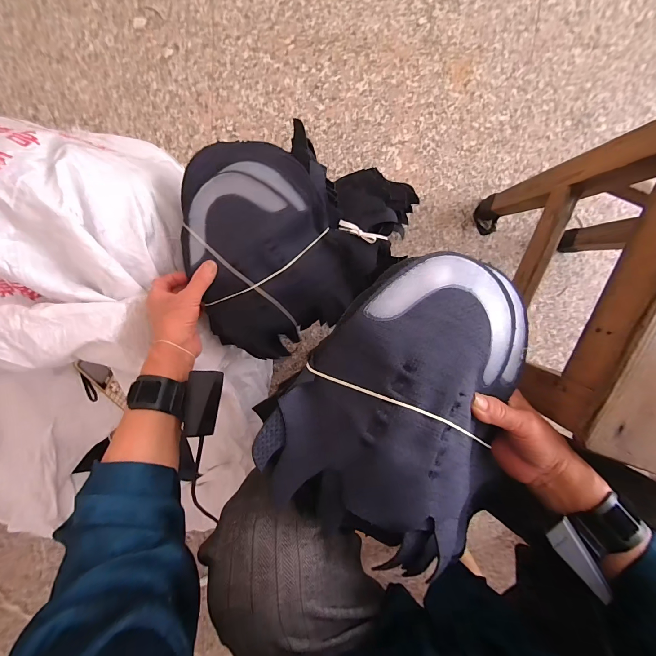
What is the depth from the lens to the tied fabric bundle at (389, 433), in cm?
26.2
